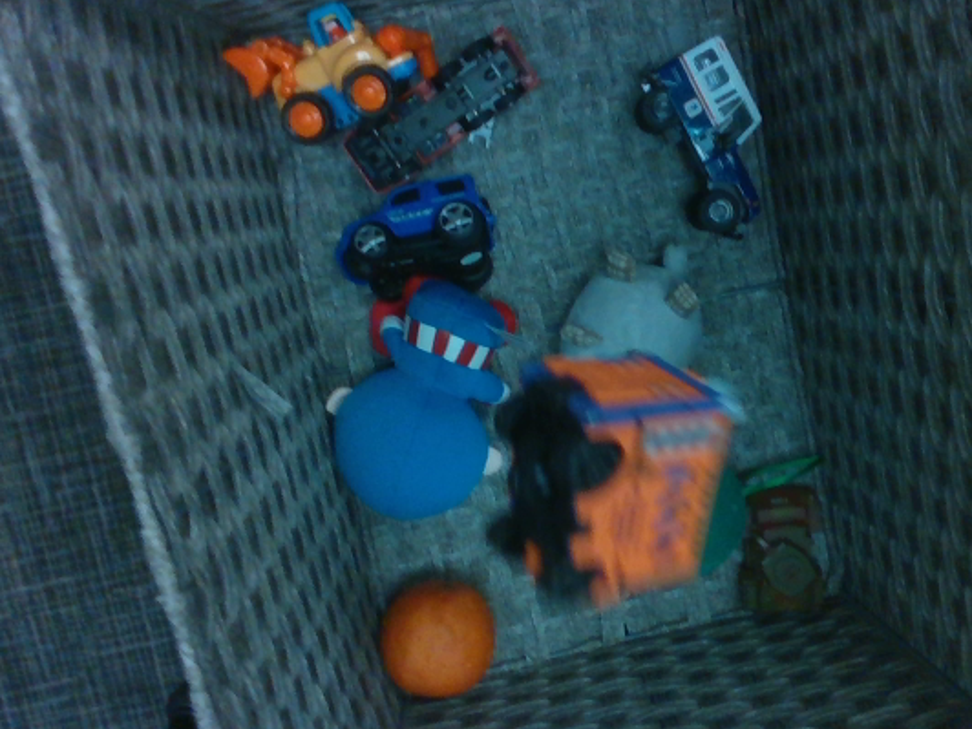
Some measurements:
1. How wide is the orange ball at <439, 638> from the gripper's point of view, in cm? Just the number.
4.6
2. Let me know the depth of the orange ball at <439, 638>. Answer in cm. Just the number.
42.8
